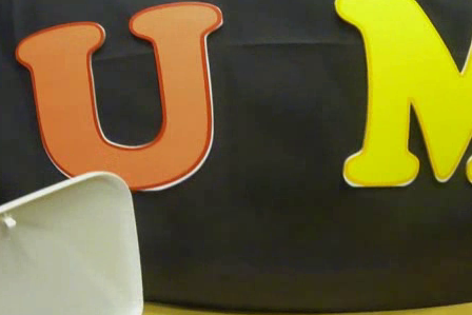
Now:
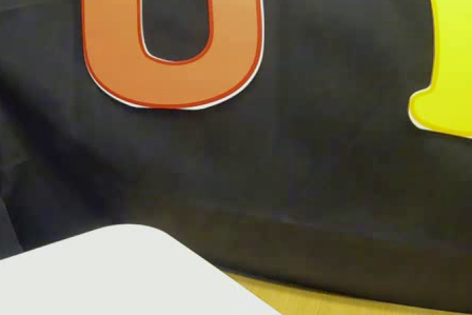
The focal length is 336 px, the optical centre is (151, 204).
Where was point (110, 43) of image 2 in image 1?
[66, 130]
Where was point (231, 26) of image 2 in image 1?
[182, 111]
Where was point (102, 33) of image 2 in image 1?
[57, 118]
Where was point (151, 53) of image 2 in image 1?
[108, 139]
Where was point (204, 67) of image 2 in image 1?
[161, 151]
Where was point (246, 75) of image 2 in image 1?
[199, 157]
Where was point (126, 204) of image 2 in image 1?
hidden
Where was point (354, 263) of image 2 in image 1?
[312, 291]
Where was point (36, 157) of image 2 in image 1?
hidden
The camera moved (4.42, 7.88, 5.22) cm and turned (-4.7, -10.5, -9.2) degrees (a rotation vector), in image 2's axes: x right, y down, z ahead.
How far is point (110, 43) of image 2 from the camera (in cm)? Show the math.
In image 1: (66, 130)
Lens distortion: too large to triangulate
Estimated depth: about 41.6 cm
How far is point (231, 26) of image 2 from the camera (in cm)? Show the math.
In image 1: (182, 111)
Lens distortion: too large to triangulate
Estimated depth: about 33.0 cm
